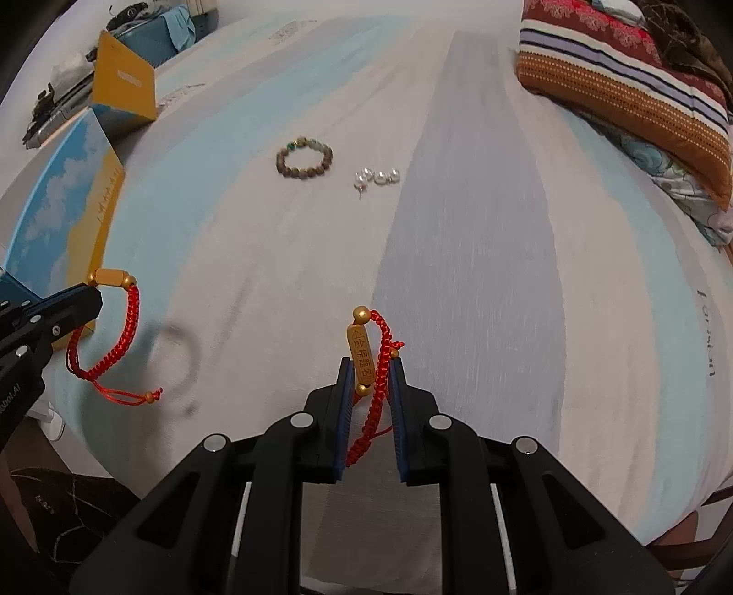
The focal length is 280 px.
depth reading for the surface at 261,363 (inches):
6.2
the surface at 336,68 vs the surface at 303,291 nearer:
surface at 303,291
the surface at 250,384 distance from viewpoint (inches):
6.0
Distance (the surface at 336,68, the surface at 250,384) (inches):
21.7
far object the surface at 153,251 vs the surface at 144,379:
surface at 153,251
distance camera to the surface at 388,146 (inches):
10.3
